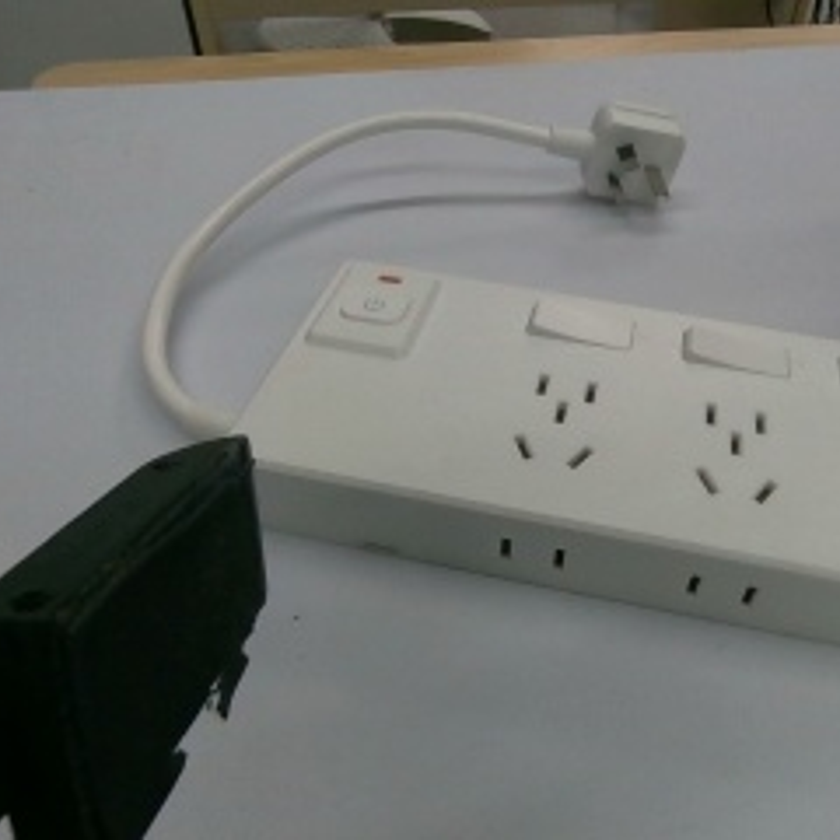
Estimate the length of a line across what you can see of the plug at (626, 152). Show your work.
Real size ≈ 5.3 cm
Edges: (550, 142), (681, 160)
Size in the image = sqrt((681 - 550)^2 + (160 - 142)^2) = 132 px
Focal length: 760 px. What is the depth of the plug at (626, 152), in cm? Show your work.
Distance = focal length * real size / size in the image = 760 * 5.3 / 132 = 30.5 cm
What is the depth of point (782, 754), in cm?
16.0
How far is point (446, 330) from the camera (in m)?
0.214
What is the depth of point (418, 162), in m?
0.334
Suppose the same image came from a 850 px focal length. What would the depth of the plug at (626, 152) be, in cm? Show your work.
Distance = focal length * real size / size in the image = 850 * 5.3 / 132 = 34.1 cm
